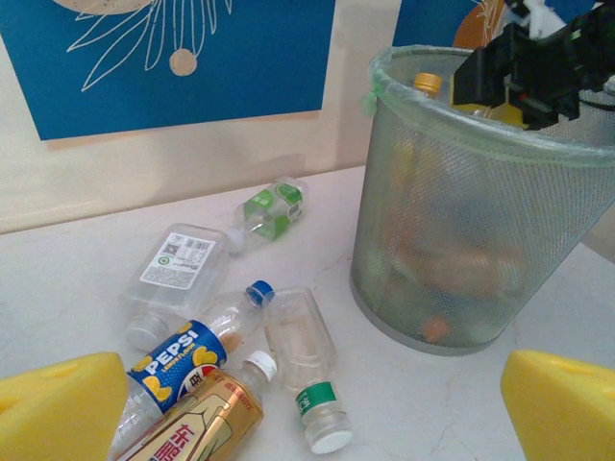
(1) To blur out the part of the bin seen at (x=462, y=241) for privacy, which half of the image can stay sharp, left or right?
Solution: Left.
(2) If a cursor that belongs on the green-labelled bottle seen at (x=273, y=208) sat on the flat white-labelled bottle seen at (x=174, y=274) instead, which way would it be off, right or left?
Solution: Left.
